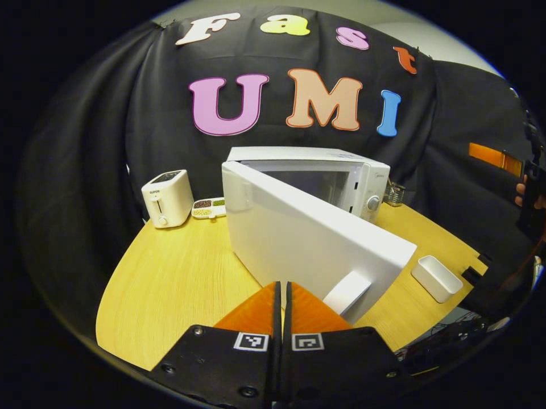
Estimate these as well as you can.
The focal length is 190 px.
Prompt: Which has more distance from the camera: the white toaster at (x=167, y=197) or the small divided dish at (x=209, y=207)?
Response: small divided dish

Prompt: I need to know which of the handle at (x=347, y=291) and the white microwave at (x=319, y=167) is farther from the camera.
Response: white microwave

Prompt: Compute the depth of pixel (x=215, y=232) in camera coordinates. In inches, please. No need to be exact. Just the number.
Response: 20

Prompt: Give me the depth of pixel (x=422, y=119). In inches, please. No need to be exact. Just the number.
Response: 25

